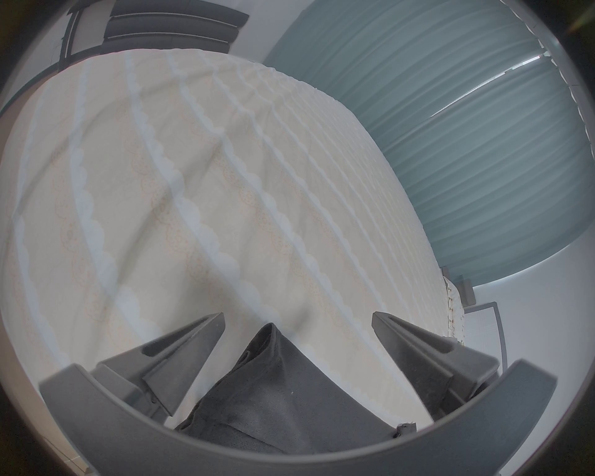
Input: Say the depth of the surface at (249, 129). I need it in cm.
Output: That's 19.8 cm.
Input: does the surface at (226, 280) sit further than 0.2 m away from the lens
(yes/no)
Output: no
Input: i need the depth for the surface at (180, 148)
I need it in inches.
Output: It's 5.0 in away.
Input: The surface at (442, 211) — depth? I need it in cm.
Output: I'd estimate 109.5 cm.
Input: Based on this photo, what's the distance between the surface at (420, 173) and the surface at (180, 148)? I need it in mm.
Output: Straight line: 1563 mm.
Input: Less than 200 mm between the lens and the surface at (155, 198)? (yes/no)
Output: yes
